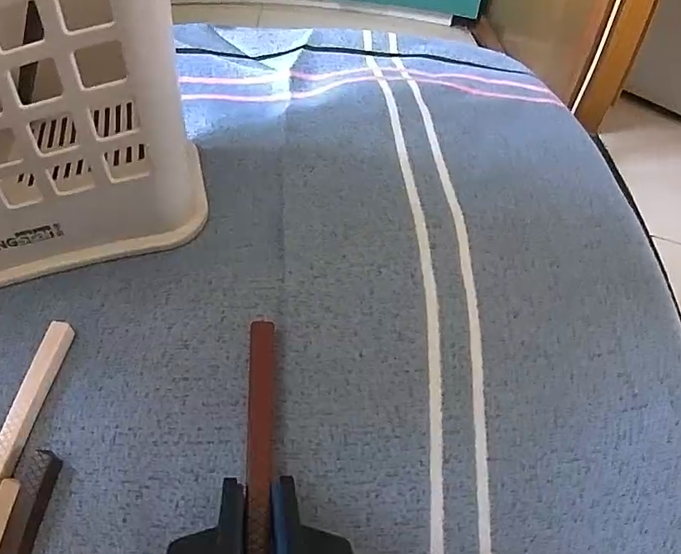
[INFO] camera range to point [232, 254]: 6.7 inches.
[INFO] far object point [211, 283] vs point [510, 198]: Point [510, 198].
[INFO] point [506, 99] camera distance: 9.2 inches.
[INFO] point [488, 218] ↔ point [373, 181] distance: 1.7 inches.
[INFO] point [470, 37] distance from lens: 52.6 inches.
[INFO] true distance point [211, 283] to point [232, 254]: 0.5 inches.
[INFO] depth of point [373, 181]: 7.4 inches.
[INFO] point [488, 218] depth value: 7.1 inches.
